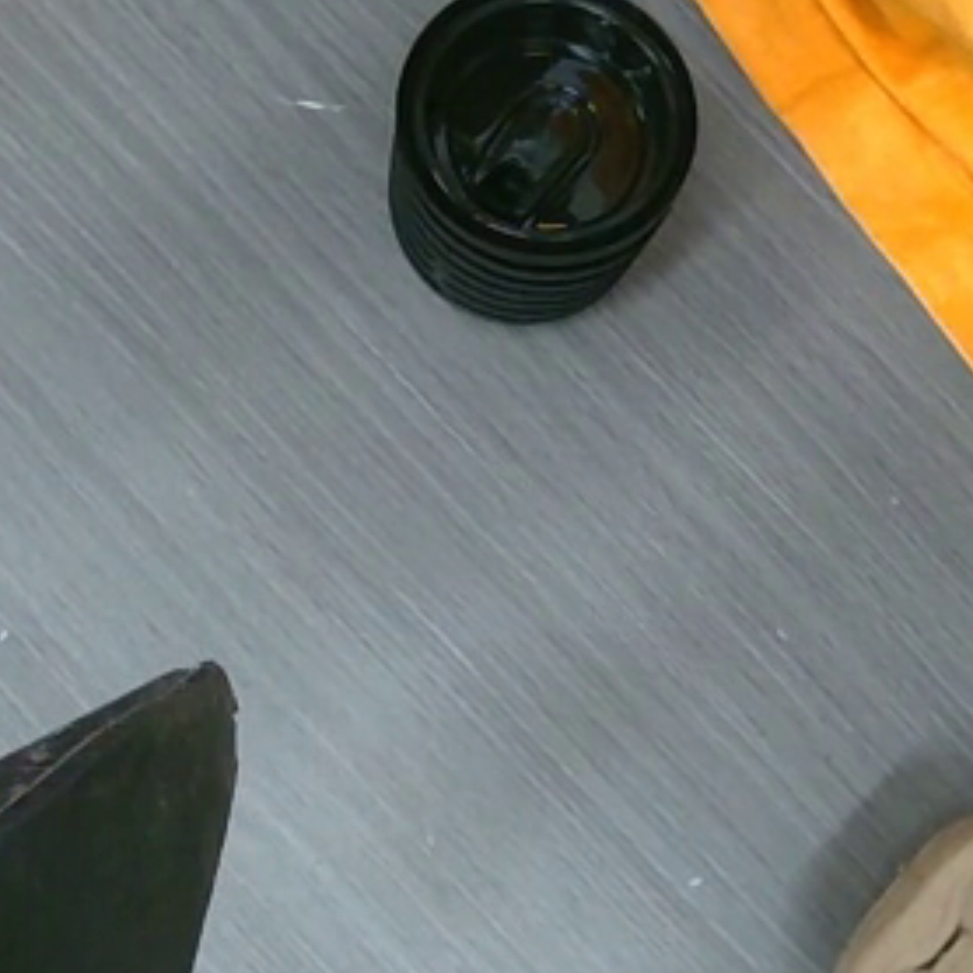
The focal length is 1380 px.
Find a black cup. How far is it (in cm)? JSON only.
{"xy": [544, 148], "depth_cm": 42.1}
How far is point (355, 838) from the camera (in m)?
0.466
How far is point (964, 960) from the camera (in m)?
0.457
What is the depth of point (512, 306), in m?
0.455
